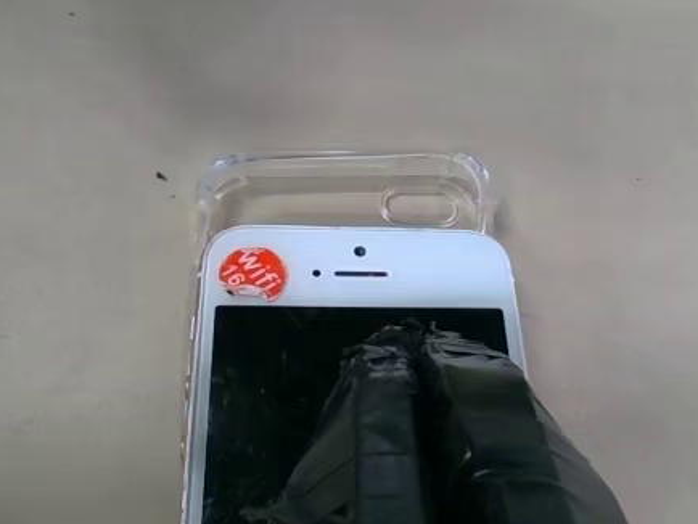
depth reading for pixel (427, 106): 143 mm.
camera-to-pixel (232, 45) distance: 147 mm.
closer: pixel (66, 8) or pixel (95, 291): Pixel (95, 291).
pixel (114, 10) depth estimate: 149 mm.
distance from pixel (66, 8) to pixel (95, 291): 72 mm.
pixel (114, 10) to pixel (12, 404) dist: 92 mm.
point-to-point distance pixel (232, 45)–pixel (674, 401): 119 mm.
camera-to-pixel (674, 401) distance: 118 mm.
